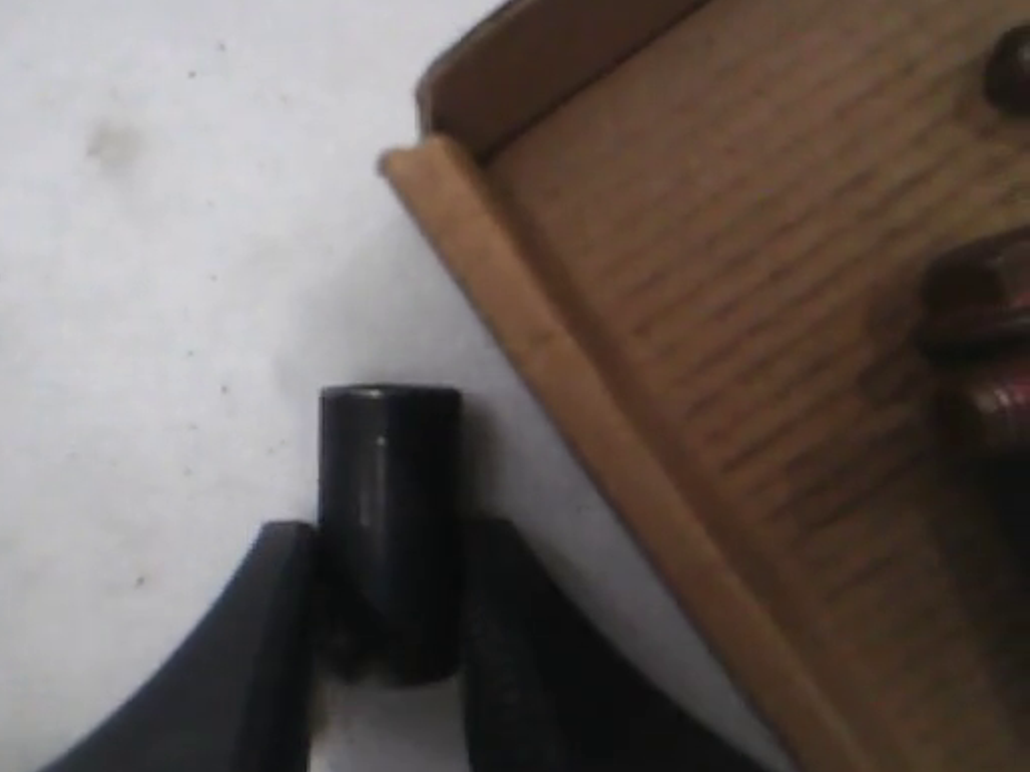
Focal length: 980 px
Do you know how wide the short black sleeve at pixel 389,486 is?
1.7cm
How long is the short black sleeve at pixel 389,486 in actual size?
3.3cm
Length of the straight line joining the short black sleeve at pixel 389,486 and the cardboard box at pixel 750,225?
5.6cm
